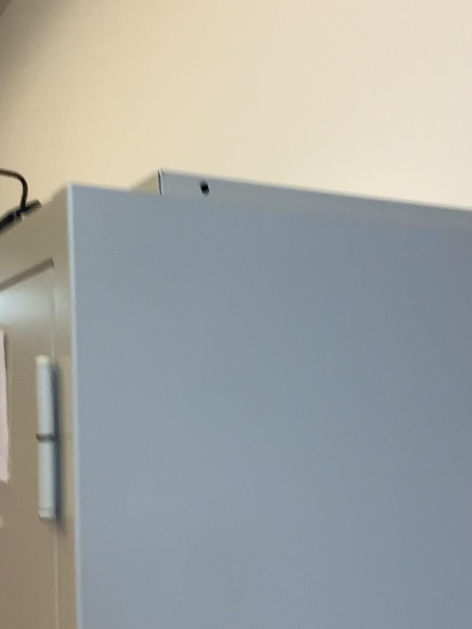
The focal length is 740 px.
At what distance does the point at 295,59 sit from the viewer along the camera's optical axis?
3.60 feet

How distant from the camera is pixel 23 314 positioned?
19.7 inches

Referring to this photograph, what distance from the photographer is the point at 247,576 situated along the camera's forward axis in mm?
454

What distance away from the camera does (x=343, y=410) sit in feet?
1.66

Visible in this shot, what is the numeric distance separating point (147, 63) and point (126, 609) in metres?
1.30

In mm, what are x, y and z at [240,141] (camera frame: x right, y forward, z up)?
(7, 1224, 286)

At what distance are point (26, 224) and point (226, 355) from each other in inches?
6.3

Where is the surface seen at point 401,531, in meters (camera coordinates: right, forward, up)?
(0.12, 0.53, -0.15)

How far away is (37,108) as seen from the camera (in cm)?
210

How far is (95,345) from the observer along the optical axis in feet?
1.39

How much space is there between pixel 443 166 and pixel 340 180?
18cm

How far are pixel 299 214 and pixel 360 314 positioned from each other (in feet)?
0.28

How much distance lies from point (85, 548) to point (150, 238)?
7.2 inches

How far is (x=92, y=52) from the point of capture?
175 cm

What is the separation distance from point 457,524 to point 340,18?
72 centimetres

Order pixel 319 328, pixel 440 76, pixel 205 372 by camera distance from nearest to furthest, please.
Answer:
pixel 205 372
pixel 319 328
pixel 440 76

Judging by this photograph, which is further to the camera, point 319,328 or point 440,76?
point 440,76

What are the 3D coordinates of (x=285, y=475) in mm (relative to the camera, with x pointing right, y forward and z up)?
(32, 477, -104)

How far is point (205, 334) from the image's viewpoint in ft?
1.50

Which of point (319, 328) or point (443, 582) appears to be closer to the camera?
point (319, 328)

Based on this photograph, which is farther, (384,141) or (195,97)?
(195,97)

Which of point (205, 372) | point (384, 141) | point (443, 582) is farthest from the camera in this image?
point (384, 141)

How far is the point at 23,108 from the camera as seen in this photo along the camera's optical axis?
7.22 ft
